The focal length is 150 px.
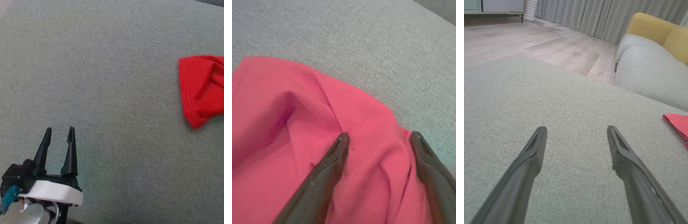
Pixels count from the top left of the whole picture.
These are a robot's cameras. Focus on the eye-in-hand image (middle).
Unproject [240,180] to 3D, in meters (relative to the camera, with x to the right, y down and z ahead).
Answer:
(-0.067, 0.045, 0.110)

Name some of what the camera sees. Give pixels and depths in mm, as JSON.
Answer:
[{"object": "red folds", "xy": [302, 124], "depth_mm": 116}]

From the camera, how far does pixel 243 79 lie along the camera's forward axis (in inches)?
5.17

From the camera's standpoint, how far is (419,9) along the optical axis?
0.165 metres

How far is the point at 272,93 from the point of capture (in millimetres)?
110

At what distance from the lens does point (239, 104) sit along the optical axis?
4.73 inches

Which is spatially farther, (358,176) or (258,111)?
(258,111)

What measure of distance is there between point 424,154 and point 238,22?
22.0 centimetres

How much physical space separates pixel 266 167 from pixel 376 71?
11.1cm

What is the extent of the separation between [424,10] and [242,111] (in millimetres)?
197

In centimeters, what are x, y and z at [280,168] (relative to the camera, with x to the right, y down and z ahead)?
(-4.1, 3.7, 10.8)

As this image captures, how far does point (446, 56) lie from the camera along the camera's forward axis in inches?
5.30

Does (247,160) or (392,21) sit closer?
(247,160)

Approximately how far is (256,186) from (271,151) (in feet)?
0.076

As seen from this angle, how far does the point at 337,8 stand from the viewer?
6.83 inches

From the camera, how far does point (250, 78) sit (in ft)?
0.421

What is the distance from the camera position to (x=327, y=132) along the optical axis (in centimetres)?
11.3

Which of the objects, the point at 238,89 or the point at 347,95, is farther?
the point at 238,89
